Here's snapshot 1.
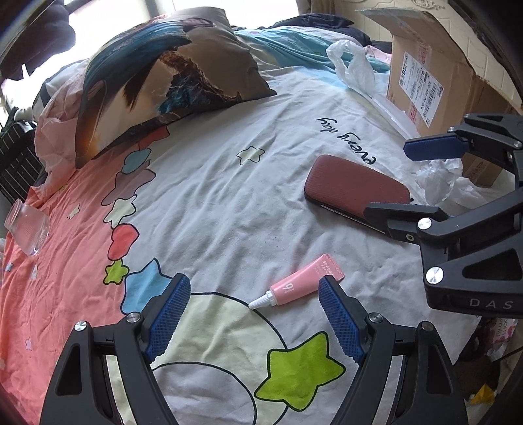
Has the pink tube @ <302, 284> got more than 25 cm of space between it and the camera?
Nope.

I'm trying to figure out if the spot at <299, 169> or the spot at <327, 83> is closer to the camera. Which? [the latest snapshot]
The spot at <299, 169>.

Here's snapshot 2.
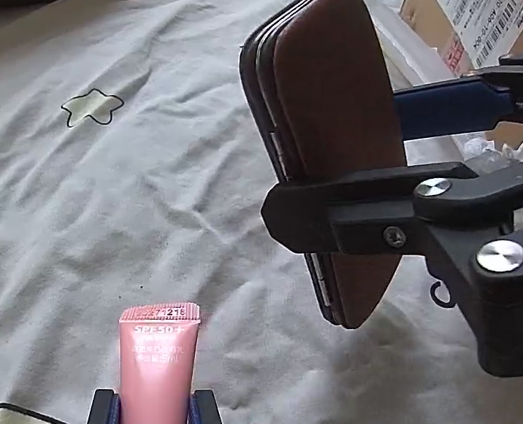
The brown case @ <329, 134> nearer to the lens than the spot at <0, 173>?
Yep.

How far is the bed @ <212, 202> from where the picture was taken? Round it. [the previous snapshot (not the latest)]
20 cm.

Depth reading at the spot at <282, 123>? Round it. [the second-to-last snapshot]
26 cm.

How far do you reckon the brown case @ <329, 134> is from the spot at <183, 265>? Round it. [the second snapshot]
9 cm.

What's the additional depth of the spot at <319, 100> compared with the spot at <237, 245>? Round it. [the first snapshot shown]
13 cm.

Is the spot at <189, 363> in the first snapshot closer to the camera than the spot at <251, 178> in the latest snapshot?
Yep.

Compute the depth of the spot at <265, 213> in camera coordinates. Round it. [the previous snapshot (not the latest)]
18 cm.

